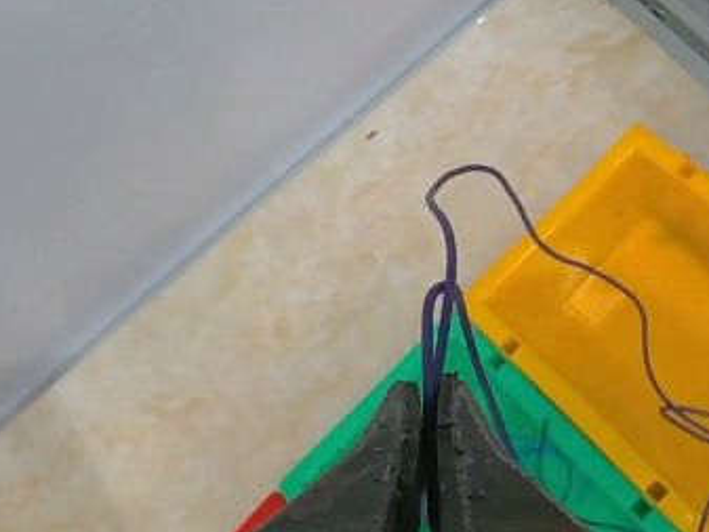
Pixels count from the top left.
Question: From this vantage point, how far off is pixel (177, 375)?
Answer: 54.0 cm

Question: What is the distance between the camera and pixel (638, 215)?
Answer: 41.9 cm

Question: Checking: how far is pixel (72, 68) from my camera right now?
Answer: 43.2 cm

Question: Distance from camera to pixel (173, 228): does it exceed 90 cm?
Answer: No

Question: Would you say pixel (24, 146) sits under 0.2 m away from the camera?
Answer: No

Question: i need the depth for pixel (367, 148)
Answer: 53.1 cm

